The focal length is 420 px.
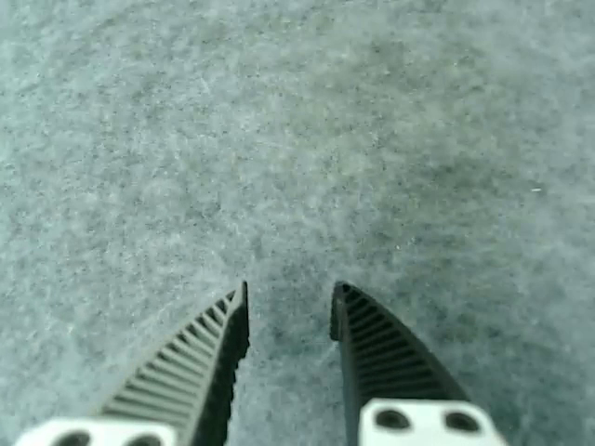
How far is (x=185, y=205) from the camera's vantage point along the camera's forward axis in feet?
0.544

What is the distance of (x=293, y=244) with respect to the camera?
0.157 m

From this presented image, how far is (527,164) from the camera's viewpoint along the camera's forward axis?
0.155 metres

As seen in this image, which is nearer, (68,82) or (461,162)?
(461,162)

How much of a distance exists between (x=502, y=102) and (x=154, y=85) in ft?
0.468

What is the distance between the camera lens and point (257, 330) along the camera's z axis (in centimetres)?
15.0

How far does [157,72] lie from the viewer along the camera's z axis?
184mm

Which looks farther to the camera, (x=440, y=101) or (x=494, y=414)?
(x=440, y=101)

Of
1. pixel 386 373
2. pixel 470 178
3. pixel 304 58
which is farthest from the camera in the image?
pixel 304 58

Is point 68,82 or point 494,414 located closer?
point 494,414

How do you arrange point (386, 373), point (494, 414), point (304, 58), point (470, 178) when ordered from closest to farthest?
point (386, 373) → point (494, 414) → point (470, 178) → point (304, 58)

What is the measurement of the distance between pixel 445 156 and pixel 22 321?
0.173m

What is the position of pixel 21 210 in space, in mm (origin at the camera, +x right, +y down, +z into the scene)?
(-113, -5, 174)

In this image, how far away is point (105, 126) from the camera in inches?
7.07

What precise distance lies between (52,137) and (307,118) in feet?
0.360

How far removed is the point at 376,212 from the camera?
6.17 inches

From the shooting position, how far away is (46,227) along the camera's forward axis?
171 mm

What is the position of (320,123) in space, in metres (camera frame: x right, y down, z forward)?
(0.010, -0.040, 0.169)

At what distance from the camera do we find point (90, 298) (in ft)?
0.526

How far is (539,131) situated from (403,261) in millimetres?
72

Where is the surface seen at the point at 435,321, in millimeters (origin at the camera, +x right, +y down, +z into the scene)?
(48, 33, 144)

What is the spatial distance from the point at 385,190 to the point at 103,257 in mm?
112

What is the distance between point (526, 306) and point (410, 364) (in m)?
0.074
